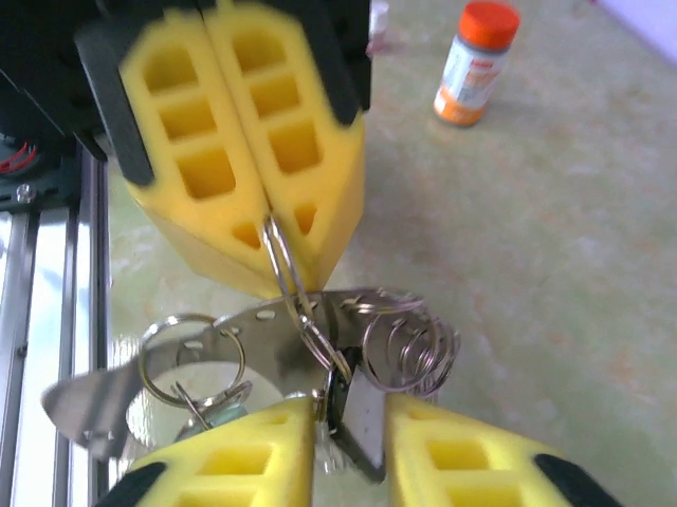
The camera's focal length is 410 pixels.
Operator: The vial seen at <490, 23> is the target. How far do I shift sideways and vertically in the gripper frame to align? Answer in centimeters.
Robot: Right 13 cm, up 11 cm.
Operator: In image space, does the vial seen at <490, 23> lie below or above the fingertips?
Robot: Above.
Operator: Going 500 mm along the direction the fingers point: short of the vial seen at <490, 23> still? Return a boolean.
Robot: False
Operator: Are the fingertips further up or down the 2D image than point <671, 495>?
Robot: Up.
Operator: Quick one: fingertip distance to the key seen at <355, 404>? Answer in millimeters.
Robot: 3 mm.
